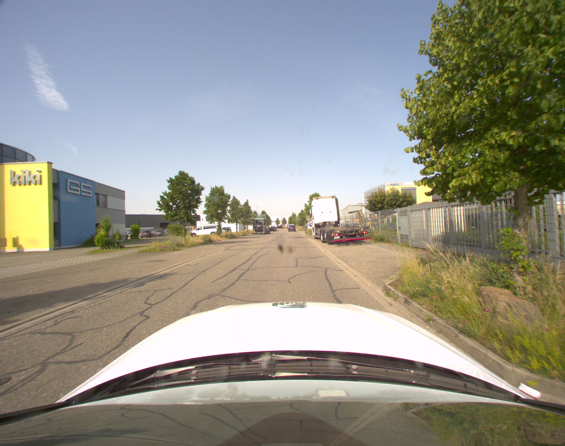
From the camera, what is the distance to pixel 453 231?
26.7 ft

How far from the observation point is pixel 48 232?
1690cm

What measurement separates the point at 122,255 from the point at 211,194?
1249 cm

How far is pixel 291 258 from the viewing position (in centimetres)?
918

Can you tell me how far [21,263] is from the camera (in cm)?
979

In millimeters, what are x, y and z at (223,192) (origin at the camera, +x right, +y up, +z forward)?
(-7100, 3267, 24038)

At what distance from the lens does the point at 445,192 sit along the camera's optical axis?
3.08 meters

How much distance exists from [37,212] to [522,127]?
1059 inches

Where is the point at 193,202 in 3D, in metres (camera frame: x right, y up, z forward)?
(-6.96, 1.40, 15.87)

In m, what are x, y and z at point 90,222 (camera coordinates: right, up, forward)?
(-20.54, -0.04, 22.18)

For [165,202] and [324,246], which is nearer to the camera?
[324,246]

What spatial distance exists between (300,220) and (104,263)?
5120cm

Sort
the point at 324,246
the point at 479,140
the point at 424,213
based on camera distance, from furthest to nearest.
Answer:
the point at 324,246, the point at 424,213, the point at 479,140

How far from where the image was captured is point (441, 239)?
8.78 metres

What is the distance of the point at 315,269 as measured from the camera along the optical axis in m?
6.89

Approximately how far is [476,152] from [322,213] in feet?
56.0

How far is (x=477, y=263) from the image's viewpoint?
363cm

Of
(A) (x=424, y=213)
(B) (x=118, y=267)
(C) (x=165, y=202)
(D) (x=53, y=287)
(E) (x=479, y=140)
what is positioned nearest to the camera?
(E) (x=479, y=140)

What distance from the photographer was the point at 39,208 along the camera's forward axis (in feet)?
55.6

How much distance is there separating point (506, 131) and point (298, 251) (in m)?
9.61

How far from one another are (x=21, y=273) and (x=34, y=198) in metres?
15.0

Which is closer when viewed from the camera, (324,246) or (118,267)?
(118,267)

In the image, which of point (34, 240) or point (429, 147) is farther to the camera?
point (34, 240)
